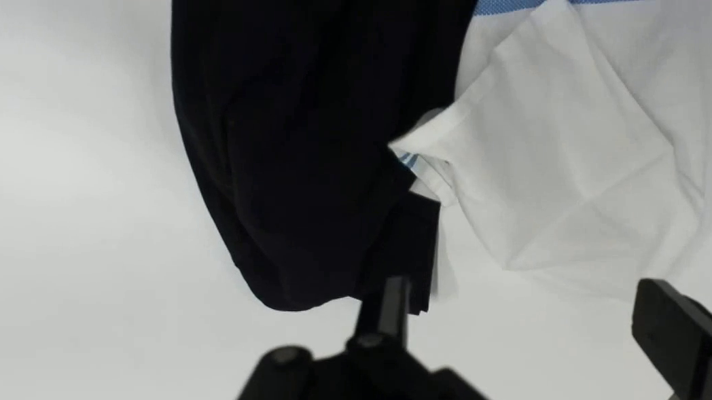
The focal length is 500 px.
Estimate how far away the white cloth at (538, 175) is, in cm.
40.2
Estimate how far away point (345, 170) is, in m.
0.360
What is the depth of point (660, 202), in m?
0.425
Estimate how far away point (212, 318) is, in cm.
50.0
